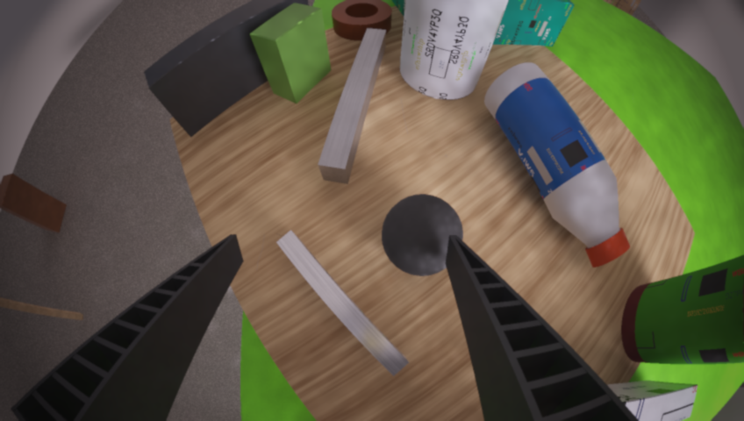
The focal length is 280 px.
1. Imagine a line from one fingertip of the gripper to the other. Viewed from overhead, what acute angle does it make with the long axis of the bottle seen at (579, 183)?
69 deg
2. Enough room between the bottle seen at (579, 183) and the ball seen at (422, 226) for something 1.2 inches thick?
yes
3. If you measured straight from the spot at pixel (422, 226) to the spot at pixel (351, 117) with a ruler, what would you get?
3.5 inches
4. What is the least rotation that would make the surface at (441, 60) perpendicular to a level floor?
0 deg
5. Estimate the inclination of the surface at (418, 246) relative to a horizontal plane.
34 deg
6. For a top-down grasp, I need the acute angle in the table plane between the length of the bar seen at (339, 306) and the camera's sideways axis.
48 deg
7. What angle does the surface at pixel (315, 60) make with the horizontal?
90 deg
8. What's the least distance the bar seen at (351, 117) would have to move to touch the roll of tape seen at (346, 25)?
0.3 inches
